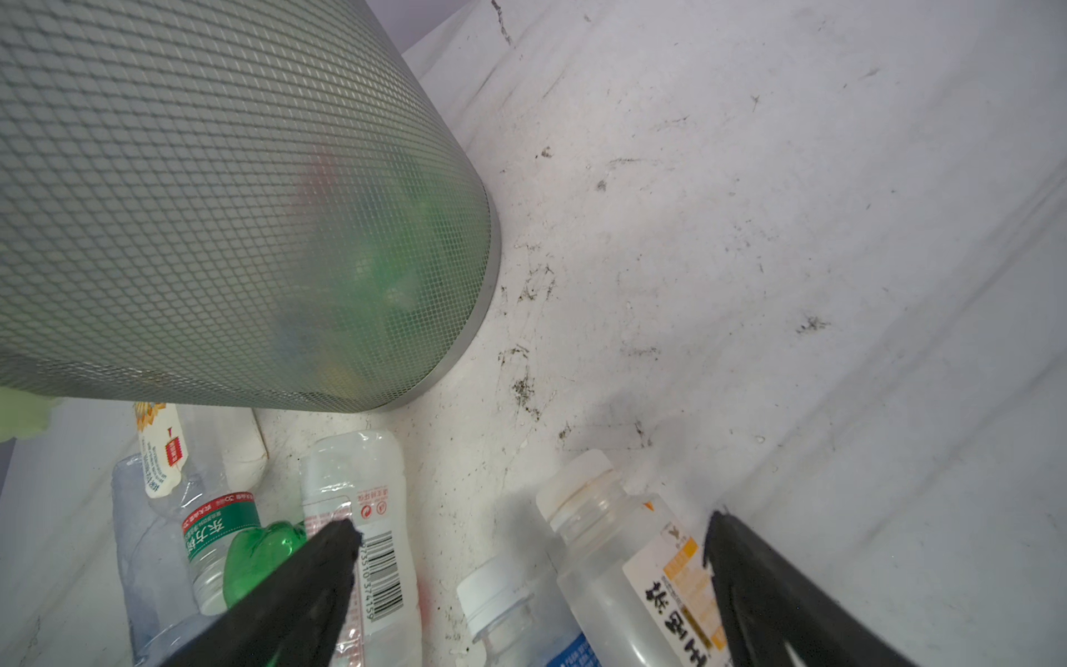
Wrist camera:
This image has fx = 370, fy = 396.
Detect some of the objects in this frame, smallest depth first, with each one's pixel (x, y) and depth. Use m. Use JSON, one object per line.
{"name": "metal mesh trash bin", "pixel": [232, 202], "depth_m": 0.123}
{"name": "clear plastic bottle", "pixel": [636, 584], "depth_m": 0.136}
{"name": "clear plastic bottle", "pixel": [358, 477], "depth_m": 0.205}
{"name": "clear plastic bottle", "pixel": [161, 608], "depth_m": 0.243}
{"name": "clear plastic bottle", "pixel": [187, 482], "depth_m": 0.262}

